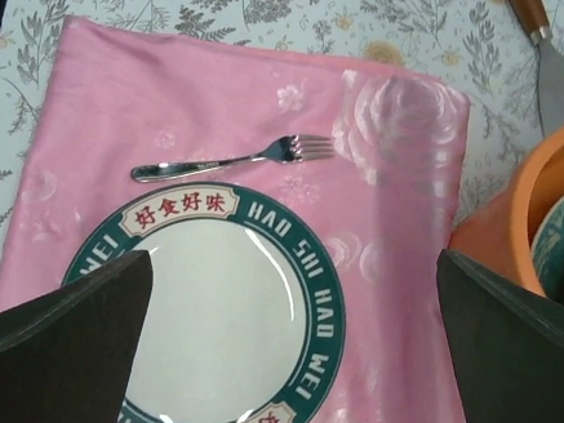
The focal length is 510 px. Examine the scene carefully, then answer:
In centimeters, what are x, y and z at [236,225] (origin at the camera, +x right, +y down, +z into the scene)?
(-3.4, 1.0, 39.1)

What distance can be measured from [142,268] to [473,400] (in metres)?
0.092

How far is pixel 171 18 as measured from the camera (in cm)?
45.2

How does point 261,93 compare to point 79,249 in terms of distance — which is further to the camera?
point 261,93

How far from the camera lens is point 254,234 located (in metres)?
0.391

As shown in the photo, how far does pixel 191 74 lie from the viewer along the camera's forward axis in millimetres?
421

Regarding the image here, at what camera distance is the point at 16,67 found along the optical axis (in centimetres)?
41.9

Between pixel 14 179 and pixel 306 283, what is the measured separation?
0.237m

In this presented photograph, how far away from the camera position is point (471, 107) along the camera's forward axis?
462 mm

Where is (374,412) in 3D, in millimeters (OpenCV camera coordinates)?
(67, 145, 368)

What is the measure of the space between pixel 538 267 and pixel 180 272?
0.858 ft

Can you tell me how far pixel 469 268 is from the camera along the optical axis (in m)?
0.124

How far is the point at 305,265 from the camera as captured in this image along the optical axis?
0.383 m

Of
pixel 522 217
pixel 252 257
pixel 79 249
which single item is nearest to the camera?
pixel 522 217

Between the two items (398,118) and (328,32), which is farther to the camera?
(328,32)

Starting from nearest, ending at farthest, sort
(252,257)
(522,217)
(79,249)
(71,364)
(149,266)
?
(71,364) → (149,266) → (522,217) → (79,249) → (252,257)

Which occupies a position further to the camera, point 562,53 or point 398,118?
point 562,53

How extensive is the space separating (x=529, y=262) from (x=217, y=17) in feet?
1.136

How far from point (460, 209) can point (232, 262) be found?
0.651ft

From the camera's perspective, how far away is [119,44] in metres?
0.418

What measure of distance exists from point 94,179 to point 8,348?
33.2 centimetres

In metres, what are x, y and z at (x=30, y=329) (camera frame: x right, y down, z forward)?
(-0.044, 0.020, 0.089)

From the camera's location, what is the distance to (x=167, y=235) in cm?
38.3
